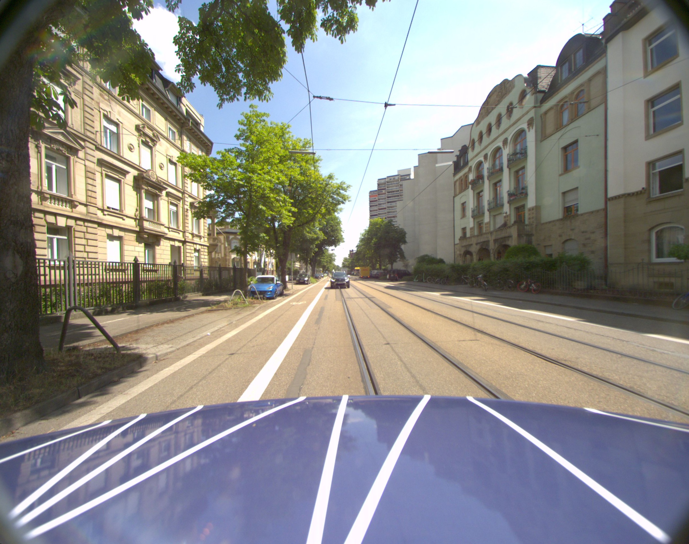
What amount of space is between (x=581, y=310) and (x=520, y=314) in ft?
8.51

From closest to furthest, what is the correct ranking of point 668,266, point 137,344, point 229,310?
1. point 137,344
2. point 229,310
3. point 668,266

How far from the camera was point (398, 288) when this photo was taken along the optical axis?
22.5 metres

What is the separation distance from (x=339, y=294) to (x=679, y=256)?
50.4 ft

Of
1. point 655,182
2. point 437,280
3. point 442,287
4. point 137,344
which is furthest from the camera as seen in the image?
point 437,280

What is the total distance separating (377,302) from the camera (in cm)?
1214

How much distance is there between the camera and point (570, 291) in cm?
1321

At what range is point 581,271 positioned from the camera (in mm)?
15267

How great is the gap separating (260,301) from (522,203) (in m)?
23.9

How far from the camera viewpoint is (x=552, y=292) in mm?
12892

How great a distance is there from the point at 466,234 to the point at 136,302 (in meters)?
34.6

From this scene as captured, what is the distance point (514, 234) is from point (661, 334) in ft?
55.8

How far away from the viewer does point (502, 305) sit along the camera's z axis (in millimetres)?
10935

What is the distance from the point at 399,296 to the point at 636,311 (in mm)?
9421

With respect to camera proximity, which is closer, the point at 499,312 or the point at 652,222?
the point at 499,312

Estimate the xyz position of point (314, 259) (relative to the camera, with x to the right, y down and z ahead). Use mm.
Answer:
(-6565, -3141, 51230)

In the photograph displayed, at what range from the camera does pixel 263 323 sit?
848 cm

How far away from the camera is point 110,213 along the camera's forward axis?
15587 millimetres

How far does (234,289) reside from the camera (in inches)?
803

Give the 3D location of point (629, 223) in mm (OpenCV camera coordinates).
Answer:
(16837, -3040, 14361)

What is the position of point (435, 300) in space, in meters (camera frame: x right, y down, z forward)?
(4.85, 1.38, 13.08)

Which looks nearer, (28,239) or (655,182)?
(28,239)

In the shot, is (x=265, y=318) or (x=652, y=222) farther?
(x=652, y=222)
